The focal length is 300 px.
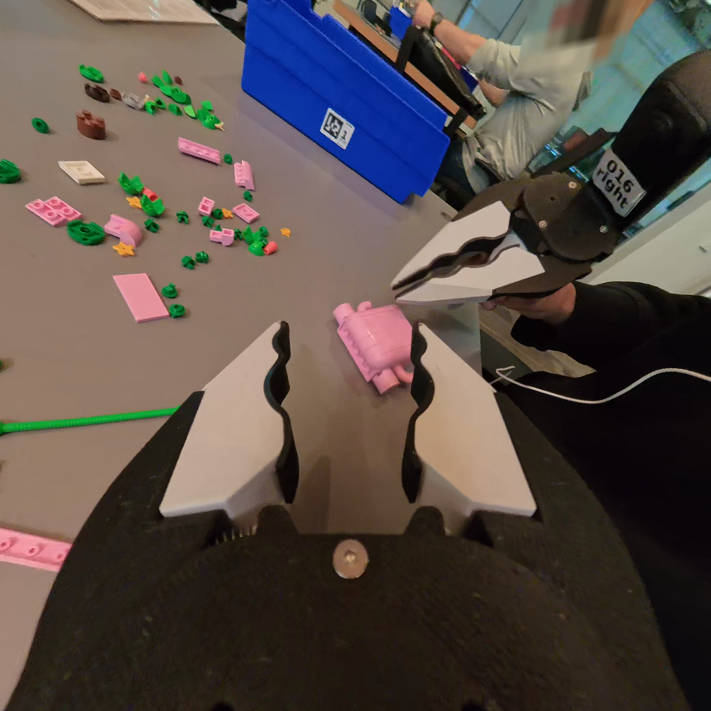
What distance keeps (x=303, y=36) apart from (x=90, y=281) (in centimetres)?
38.3

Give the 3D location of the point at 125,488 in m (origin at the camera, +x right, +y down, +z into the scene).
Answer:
(-0.050, 0.029, 0.064)

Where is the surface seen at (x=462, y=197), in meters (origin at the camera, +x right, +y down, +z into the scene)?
(0.580, -0.858, 1.620)

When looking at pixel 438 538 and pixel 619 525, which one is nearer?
pixel 438 538

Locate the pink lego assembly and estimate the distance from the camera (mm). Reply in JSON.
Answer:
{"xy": [375, 340], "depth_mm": 207}

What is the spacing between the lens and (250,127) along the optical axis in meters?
0.353

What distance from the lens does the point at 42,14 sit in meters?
0.269

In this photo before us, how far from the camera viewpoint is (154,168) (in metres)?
0.233

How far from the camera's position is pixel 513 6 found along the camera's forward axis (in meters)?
4.676

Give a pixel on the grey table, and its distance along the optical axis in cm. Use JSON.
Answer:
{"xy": [230, 346], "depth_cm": 18.2}

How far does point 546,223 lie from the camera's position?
0.686 ft

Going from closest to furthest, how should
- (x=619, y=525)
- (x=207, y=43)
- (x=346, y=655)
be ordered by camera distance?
(x=346, y=655) → (x=619, y=525) → (x=207, y=43)

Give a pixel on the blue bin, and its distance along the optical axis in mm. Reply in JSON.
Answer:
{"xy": [338, 100], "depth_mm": 380}

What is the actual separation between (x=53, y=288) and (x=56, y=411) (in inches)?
2.66

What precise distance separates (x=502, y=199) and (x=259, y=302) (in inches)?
7.57

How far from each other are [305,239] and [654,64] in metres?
7.599

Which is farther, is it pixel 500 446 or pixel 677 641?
pixel 677 641

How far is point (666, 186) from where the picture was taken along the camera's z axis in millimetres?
167

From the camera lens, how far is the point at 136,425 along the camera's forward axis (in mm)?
135

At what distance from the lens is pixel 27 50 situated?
233mm
